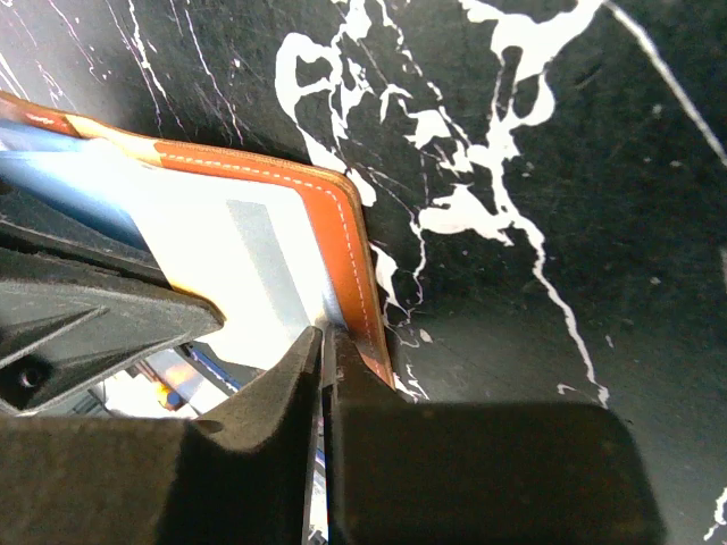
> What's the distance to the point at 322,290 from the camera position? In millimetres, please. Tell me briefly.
Close to 130 millimeters.
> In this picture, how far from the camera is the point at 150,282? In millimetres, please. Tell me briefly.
Approximately 158 millimeters.
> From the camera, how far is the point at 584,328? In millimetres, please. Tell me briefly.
Looks like 86 millimeters.
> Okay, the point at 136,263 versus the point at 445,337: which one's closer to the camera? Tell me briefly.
the point at 445,337
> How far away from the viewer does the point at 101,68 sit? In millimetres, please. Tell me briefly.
That's 145 millimeters.
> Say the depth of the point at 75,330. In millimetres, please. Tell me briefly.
Its depth is about 159 millimeters.
